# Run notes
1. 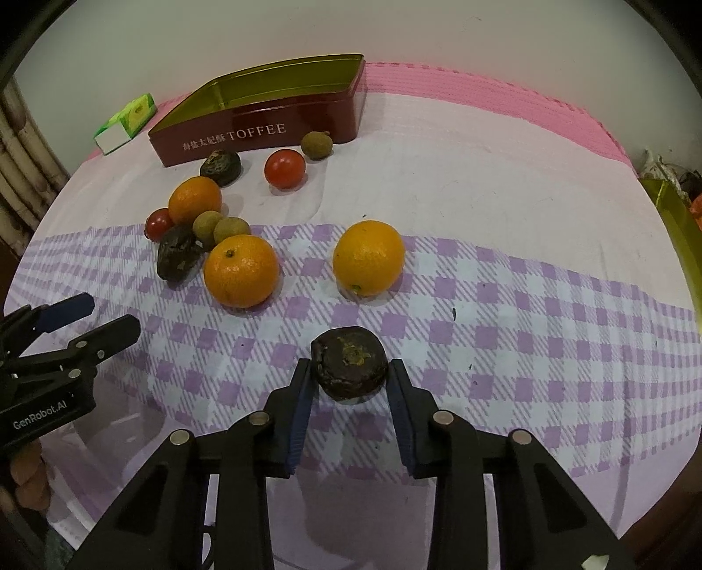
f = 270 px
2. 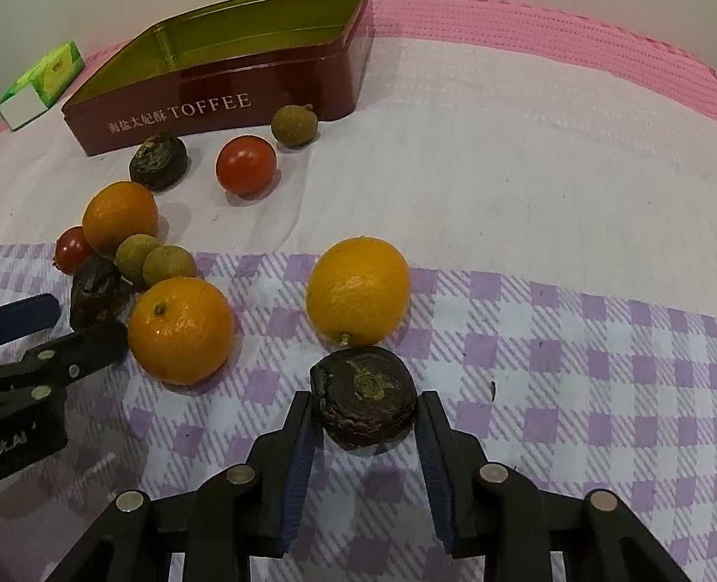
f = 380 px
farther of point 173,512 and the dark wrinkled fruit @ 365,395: dark wrinkled fruit @ 365,395
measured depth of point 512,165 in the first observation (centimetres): 20
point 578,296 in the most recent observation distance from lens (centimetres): 14
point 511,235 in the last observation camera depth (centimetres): 16
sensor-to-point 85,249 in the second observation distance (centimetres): 16
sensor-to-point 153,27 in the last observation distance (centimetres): 28
